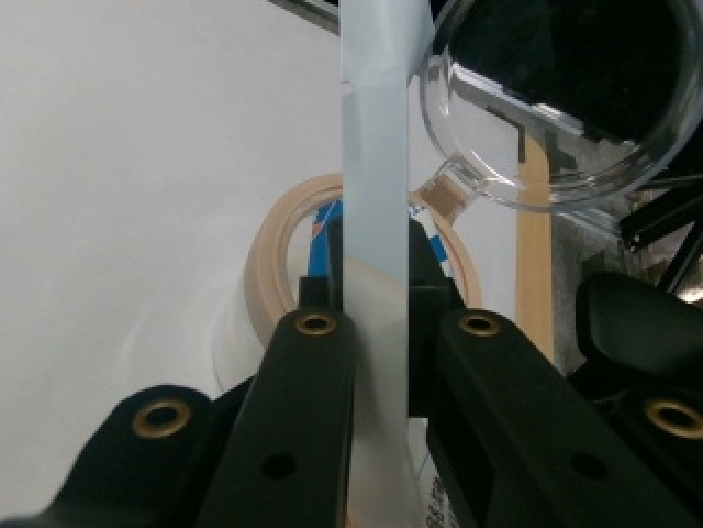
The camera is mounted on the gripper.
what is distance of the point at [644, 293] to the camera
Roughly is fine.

40 cm or so.

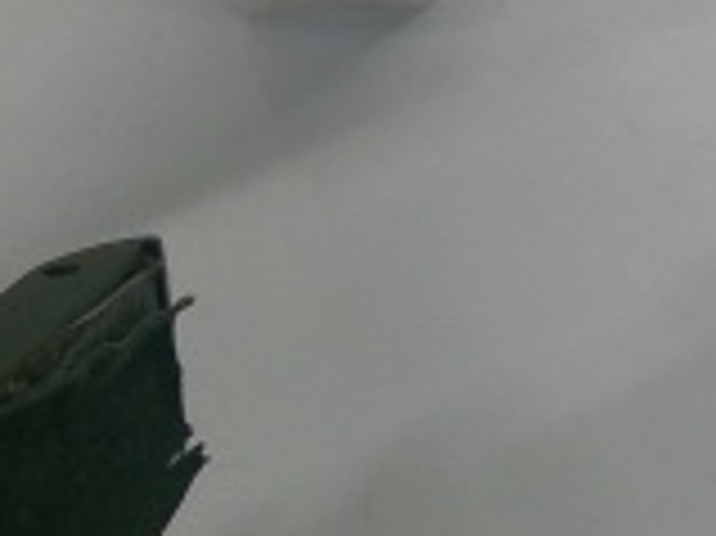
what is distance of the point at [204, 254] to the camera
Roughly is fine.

15 cm or so.

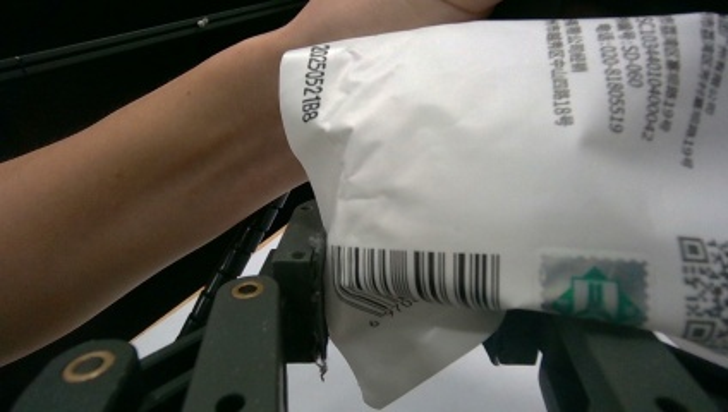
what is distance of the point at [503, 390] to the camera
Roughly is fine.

20 cm or so.

